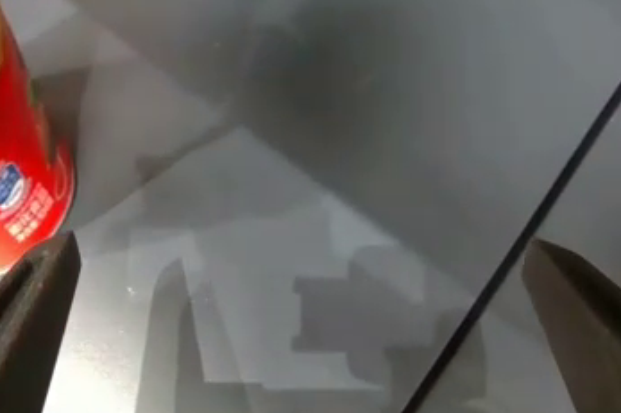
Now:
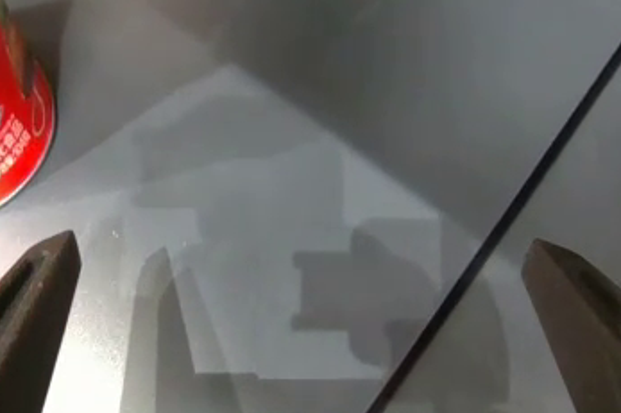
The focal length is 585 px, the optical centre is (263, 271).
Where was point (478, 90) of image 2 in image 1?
[471, 153]
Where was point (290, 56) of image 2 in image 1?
[295, 121]
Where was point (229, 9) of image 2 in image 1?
[239, 78]
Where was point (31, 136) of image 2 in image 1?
[53, 201]
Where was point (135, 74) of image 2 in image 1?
[150, 138]
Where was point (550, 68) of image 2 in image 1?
[537, 133]
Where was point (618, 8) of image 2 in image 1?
[600, 75]
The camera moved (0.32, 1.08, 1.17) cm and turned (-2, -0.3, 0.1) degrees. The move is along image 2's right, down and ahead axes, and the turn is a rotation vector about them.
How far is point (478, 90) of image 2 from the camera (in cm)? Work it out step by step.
Match in image 1: (471, 153)
Lens distortion: small
With the camera's turn undone = (471, 153) rotated by (2, 0.3, -0.1) degrees = (476, 131)
Shift in y = 131 − 90 = 41 px
Pixels from centre = 131 − 271 = -140 px
Depth = (focal length × move down − pixels from centre × move ahead) / shift = (585 × 1.08 − (-140) × 1.17) / 41 = (631.8 − (-163.8)) / 41 = 795.6 / 41 = 19.4 cm
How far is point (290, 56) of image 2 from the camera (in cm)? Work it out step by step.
Match in image 1: (295, 121)
Lens distortion: small
With the camera's turn undone = (295, 121) rotated by (2, 0.3, -0.1) degrees = (298, 99)
Shift in y = 99 − 56 = 43 px
Pixels from centre = 99 − 271 = -172 px
Depth = (focal length × move down − pixels from centre × move ahead) / shift = (585 × 1.08 − (-172) × 1.17) / 43 = (631.8 − (-201.24)) / 43 = 833.04 / 43 = 19.4 cm
